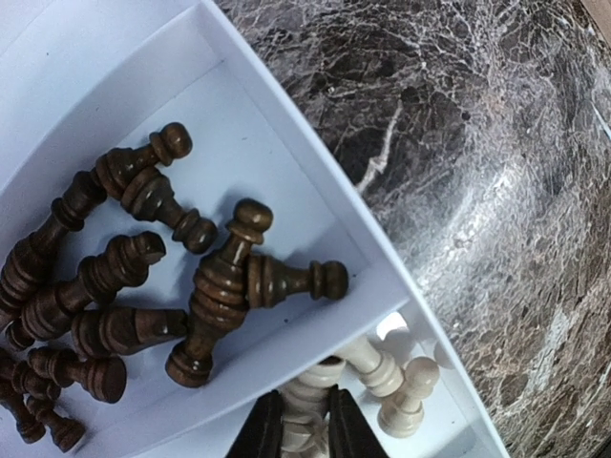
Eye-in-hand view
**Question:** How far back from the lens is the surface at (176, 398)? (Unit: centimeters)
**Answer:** 9.2 centimeters

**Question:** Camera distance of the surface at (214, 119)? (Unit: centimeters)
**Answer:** 9.1 centimeters

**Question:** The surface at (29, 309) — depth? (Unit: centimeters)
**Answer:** 8.2 centimeters

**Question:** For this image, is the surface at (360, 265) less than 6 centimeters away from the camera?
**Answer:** Nope

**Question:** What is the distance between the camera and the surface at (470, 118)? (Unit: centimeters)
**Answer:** 9.4 centimeters

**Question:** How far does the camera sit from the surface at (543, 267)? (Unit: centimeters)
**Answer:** 10.0 centimeters

